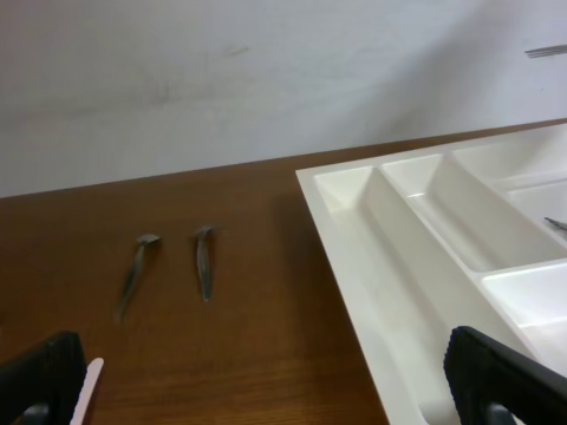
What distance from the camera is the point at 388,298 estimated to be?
1.124 ft

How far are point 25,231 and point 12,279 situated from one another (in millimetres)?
119

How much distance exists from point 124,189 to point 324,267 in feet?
1.24

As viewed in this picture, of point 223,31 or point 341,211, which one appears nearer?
point 341,211

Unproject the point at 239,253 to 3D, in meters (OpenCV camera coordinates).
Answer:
(-0.049, 0.045, 0.419)

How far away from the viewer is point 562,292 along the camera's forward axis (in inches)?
11.30

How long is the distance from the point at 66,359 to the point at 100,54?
1.869ft

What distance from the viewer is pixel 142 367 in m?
0.30

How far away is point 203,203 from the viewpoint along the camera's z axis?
0.53 m

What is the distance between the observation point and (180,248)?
1.441ft

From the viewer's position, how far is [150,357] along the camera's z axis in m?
0.31

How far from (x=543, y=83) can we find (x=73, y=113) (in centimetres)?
72.4

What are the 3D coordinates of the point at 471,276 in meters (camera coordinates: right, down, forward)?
(0.138, 0.047, 0.286)

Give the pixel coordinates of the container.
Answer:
(363,260)

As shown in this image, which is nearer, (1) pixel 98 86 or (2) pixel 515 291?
(2) pixel 515 291

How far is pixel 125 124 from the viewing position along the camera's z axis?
0.59 meters

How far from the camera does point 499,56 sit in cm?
57.3

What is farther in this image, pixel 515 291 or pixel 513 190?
pixel 513 190
